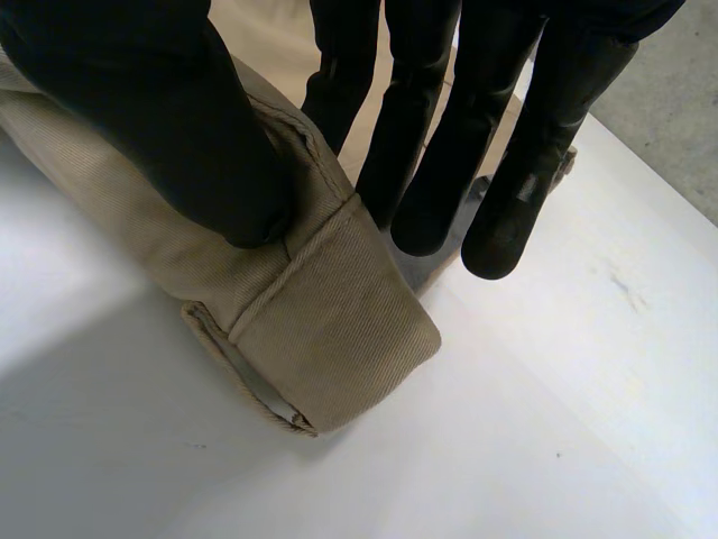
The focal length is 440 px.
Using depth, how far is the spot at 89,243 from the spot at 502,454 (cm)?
It comes to 17.8 centimeters.

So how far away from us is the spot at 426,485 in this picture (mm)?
159 millimeters.

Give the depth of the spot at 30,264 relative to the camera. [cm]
The depth is 13.6 centimeters.

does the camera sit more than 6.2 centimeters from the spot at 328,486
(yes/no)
Yes

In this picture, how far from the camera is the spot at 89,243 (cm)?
It's 15.0 centimeters away.

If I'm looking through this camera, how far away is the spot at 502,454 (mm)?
I'd estimate 184 millimeters.

